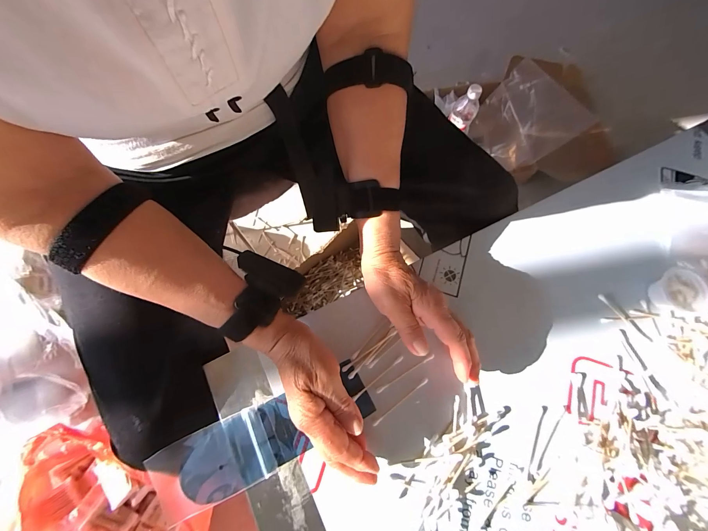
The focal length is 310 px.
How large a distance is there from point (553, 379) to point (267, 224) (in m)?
0.74

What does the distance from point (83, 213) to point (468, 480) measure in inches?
15.74

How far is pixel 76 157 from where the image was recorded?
0.21 meters

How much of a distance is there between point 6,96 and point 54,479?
762mm

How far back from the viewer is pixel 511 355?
0.34 m

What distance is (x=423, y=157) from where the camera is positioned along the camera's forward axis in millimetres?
404

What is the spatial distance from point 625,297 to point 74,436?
32.30 inches

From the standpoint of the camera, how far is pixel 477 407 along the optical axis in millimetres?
322

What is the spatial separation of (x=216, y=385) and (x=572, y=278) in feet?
1.39

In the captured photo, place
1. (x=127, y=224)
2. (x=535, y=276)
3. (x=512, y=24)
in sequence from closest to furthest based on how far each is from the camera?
(x=127, y=224) < (x=535, y=276) < (x=512, y=24)

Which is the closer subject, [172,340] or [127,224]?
[127,224]

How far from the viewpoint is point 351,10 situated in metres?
0.23

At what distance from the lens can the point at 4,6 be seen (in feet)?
0.39

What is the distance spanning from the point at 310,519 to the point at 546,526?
0.740 feet

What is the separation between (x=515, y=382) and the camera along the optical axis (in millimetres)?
330

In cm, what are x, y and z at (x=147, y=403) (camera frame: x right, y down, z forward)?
(-19.5, 13.0, 28.9)

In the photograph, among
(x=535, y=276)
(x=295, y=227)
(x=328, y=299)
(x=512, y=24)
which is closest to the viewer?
(x=535, y=276)

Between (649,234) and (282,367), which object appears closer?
(282,367)

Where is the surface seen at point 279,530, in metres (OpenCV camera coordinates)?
(-0.071, 0.250, 0.288)

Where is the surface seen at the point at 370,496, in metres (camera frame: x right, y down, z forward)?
(0.017, 0.226, 0.298)

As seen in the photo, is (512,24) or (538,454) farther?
(512,24)

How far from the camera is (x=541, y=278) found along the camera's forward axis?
36.3 centimetres

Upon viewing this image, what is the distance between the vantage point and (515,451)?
0.31 metres
